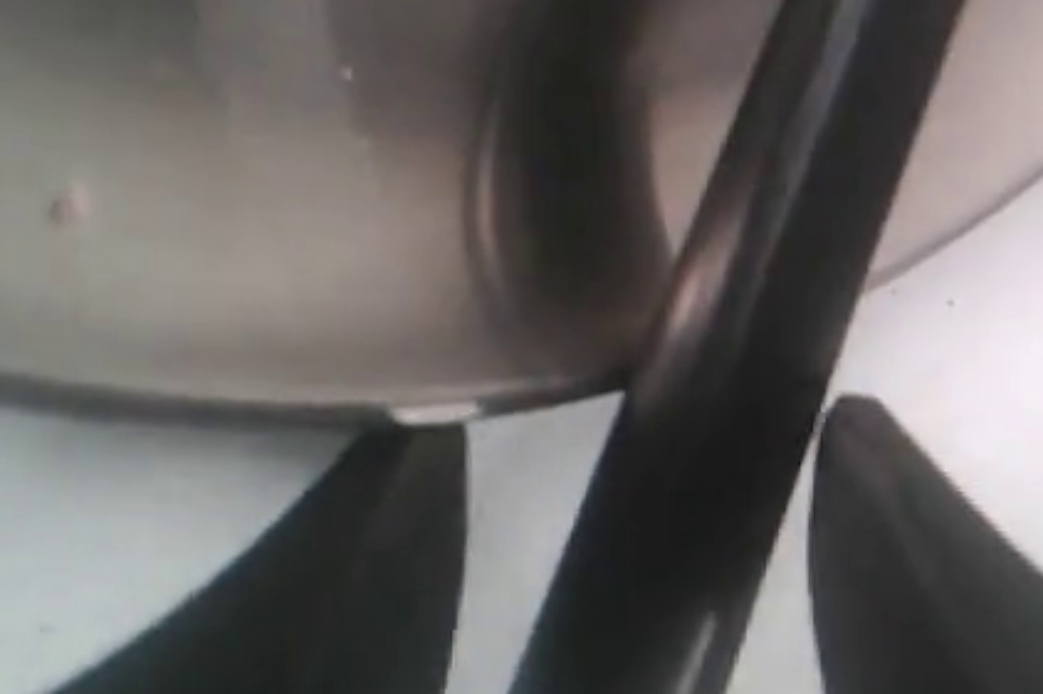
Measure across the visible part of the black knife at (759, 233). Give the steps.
Physical size ≈ 1.7 cm
Opposite edges: (700, 211), (867, 274)
Size in pixels = √((867 − 700)² + (274 − 211)²) = 178 px
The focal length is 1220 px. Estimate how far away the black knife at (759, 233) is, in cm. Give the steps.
Distance from the camera = focal length × physical size / size in pixels = 1220 × 1.7 / 178 = 11.7 cm
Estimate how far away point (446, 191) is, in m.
0.12
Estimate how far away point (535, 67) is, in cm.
12.0
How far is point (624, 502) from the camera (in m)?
0.11
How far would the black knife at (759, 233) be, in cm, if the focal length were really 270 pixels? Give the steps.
Distance from the camera = focal length × physical size / size in pixels = 270 × 1.7 / 178 = 2.6 cm
